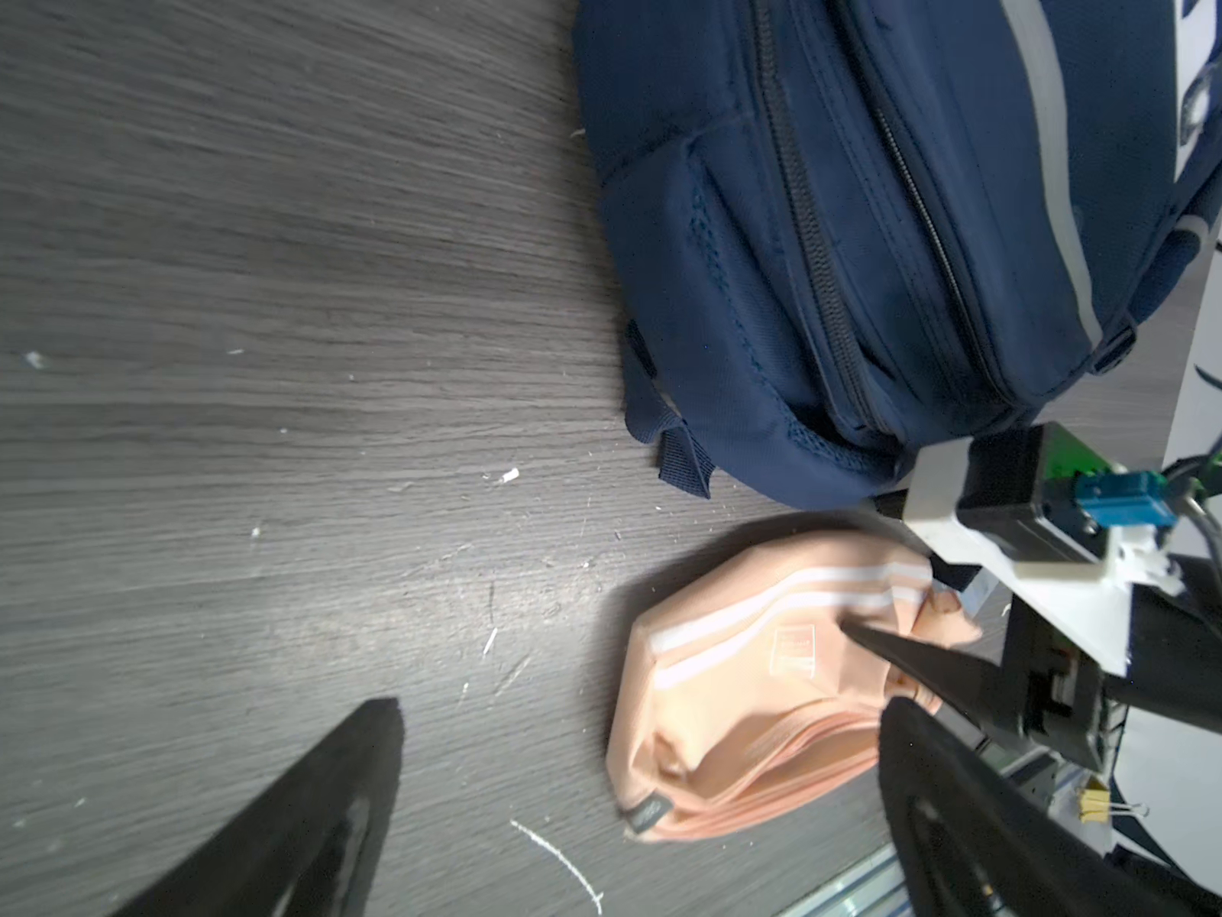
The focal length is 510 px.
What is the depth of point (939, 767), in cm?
7.6
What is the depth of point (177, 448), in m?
0.130
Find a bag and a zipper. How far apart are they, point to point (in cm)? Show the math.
Bag: at (754, 698), depth ≈ 23.8 cm
Zipper: at (835, 319), depth ≈ 14.4 cm
Difference across the image ≈ 14.3 cm
Depth difference = 23.8 - 14.4 = 9.4 cm
Distance = sqrt(difference across the image^2 + depth difference^2) = sqrt(14.3^2 + 9.4^2) = 17.1 cm
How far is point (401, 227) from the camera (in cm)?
14.8
